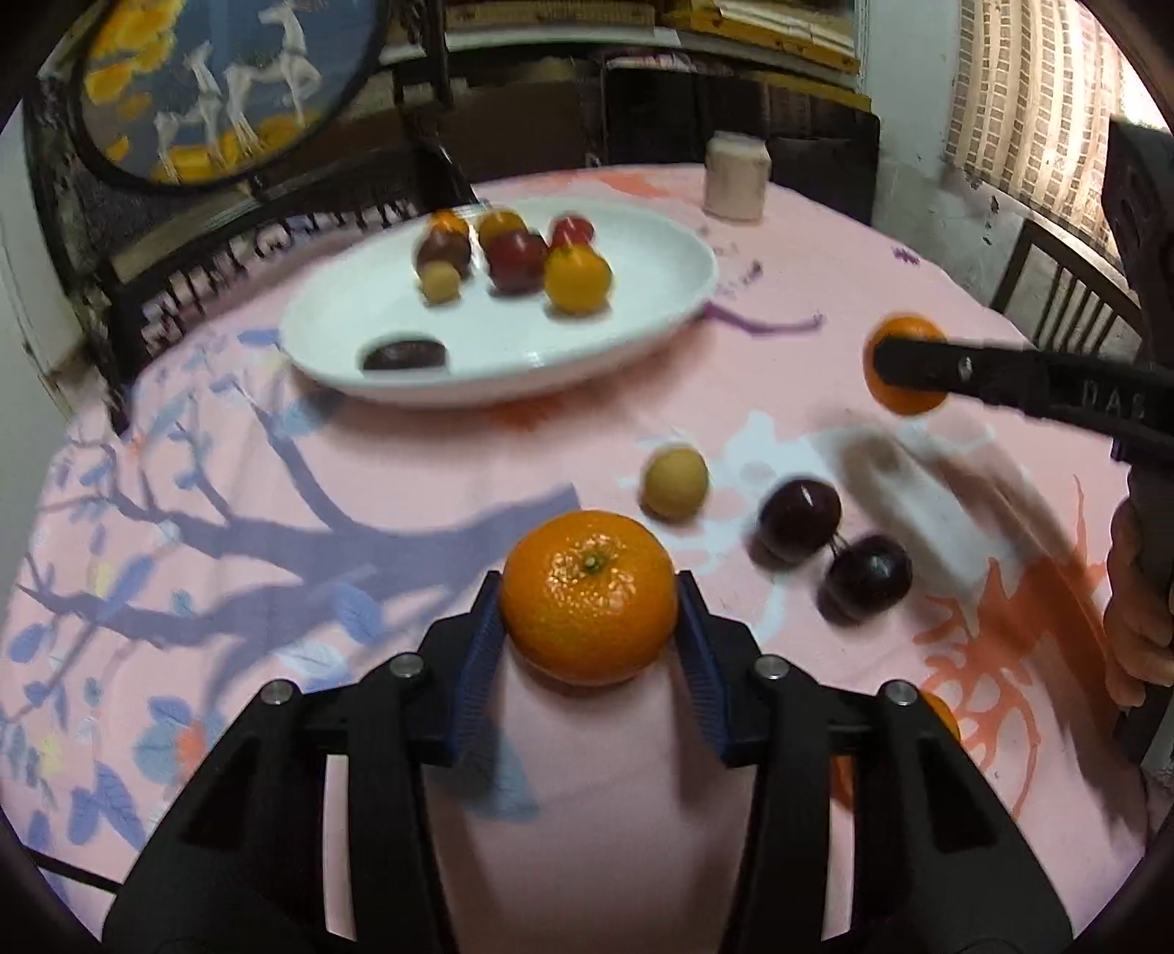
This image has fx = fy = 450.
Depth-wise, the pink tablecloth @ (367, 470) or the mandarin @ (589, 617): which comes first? The mandarin, by the look of it.
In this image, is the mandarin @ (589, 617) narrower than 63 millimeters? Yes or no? Yes
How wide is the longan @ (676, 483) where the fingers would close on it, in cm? Around 2.4 centimeters across.
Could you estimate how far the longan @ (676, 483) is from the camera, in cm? Around 14.6 centimeters.
